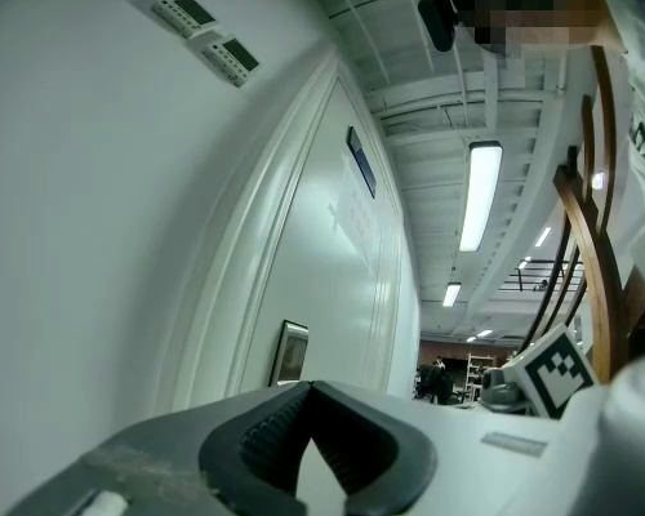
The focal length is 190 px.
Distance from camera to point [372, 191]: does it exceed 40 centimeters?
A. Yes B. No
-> A. Yes
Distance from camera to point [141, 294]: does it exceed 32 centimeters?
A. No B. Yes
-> A. No
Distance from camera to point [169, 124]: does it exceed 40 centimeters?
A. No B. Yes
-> A. No
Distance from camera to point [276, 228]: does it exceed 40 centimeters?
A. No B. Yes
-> A. No
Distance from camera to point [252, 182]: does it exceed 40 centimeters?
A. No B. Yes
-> A. No
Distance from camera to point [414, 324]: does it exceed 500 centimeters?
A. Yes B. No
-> B. No
